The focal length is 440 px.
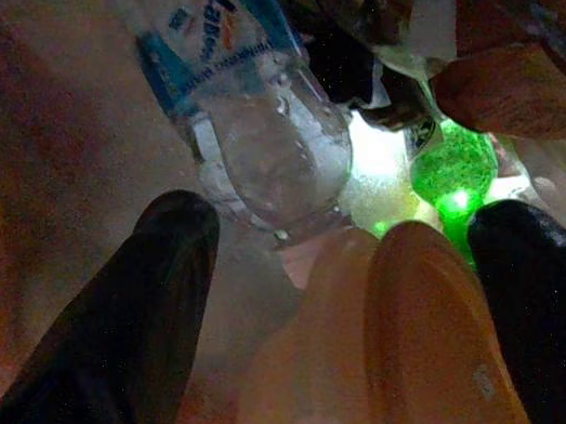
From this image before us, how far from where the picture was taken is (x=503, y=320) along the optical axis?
8.3 centimetres

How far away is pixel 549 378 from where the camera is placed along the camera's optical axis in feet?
0.228

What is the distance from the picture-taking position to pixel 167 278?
6.9cm

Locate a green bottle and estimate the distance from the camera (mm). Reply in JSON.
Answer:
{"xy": [453, 163], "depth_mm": 350}

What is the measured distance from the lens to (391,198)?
367 millimetres

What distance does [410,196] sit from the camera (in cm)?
37.4

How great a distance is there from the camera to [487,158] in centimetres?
34.7

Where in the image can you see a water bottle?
[267,136]

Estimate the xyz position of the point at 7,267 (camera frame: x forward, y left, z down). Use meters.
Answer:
(0.218, 0.133, 0.027)

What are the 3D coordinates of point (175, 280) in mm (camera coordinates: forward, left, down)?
(73, 17, 11)

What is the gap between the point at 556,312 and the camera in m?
0.067

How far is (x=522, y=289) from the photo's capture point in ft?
0.247
